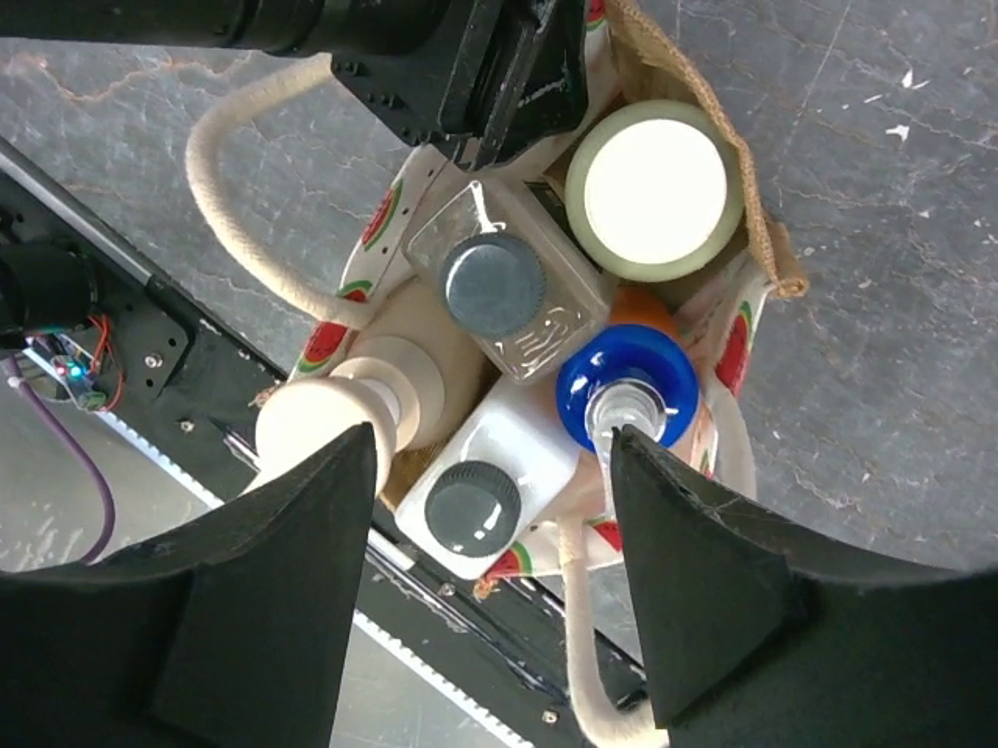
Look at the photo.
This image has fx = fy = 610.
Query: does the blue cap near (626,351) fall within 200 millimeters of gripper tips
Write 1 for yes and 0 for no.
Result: 1
